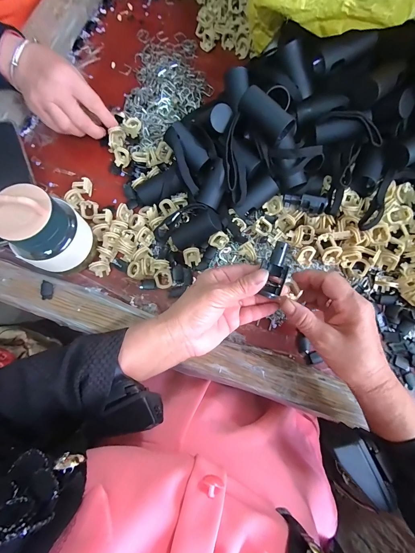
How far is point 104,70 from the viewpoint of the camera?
1.434ft

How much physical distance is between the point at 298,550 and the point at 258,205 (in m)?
0.321

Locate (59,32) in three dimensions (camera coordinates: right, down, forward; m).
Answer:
(-0.228, -0.376, 0.408)

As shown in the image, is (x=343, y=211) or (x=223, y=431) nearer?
(x=223, y=431)

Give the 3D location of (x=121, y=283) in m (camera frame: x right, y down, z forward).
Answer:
(-0.114, 0.009, 0.352)

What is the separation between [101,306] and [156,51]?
0.435 meters

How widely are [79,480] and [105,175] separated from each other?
1.219 feet

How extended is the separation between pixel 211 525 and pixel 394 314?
0.316m

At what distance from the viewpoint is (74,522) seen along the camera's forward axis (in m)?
0.138

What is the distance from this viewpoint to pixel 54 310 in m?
0.330

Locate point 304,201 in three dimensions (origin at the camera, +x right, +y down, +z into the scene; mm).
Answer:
(121, -93, 330)

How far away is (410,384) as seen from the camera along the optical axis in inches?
12.74

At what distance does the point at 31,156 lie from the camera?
1.299 ft

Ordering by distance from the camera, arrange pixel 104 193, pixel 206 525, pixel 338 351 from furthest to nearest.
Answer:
1. pixel 104 193
2. pixel 338 351
3. pixel 206 525

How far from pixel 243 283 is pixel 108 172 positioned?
0.286 metres

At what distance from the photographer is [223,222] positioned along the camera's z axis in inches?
13.52

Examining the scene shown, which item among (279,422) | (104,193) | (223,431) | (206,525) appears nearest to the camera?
(206,525)

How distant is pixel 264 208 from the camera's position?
365 mm

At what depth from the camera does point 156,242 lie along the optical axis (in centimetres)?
35.9

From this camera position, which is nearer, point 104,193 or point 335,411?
point 335,411

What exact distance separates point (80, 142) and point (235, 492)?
46.5 centimetres

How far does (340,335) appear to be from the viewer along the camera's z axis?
0.779 ft

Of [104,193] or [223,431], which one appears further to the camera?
[104,193]
